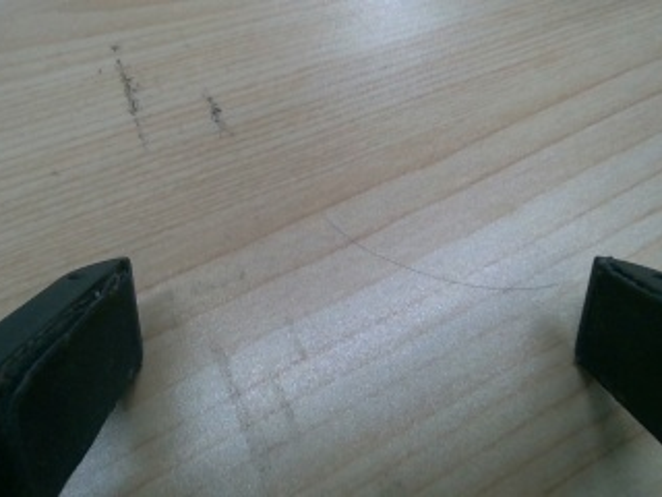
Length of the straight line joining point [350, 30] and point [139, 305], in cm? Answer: I'd say 10.3 centimetres.
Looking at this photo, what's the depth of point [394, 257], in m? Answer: Roughly 0.107 metres.
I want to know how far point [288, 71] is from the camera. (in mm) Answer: About 131 millimetres.
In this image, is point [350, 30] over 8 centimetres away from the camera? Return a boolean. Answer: True
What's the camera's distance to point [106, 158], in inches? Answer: Around 4.6 inches.
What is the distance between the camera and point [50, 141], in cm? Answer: Point [50, 141] sits about 11.8 centimetres away.
